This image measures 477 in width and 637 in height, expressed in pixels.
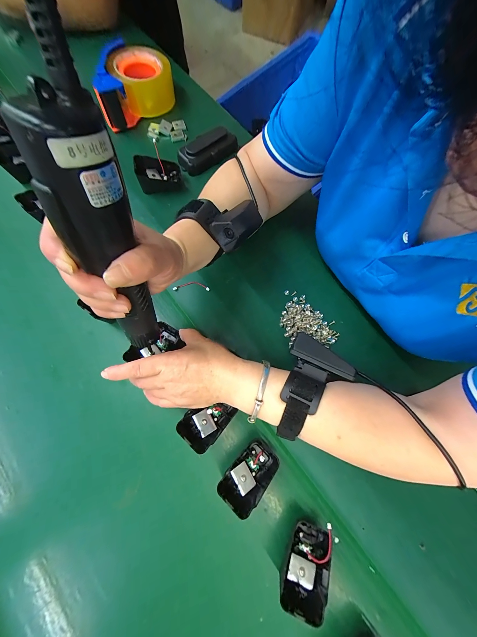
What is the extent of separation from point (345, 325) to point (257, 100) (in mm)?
890

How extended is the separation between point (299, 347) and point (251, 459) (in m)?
0.149

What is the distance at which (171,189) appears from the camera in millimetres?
366

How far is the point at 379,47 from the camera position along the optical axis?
6.22 inches

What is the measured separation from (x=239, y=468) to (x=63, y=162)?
300 millimetres

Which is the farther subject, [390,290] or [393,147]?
[390,290]

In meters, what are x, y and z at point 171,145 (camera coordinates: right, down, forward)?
(-0.120, -0.311, 0.401)

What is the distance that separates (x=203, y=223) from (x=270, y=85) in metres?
0.893

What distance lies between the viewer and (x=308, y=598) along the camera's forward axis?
22.0 centimetres

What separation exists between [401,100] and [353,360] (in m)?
0.276

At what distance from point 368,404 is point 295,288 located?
183mm

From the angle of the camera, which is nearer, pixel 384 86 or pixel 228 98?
pixel 384 86

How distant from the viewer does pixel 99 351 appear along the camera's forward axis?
303 millimetres

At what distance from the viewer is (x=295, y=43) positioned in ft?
2.408

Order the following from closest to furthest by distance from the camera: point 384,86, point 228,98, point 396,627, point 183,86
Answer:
point 384,86, point 396,627, point 183,86, point 228,98

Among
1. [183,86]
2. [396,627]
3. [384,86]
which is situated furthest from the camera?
[183,86]

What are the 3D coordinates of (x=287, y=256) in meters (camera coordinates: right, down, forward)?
(0.075, -0.096, 0.345)

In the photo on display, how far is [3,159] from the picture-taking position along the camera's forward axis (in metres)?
0.349

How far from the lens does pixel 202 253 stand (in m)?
0.238

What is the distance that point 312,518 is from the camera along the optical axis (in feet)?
0.871

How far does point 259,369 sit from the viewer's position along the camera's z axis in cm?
23.4

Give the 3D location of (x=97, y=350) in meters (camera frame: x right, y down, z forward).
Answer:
(-0.191, 0.043, 0.303)

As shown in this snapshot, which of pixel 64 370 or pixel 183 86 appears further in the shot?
pixel 183 86
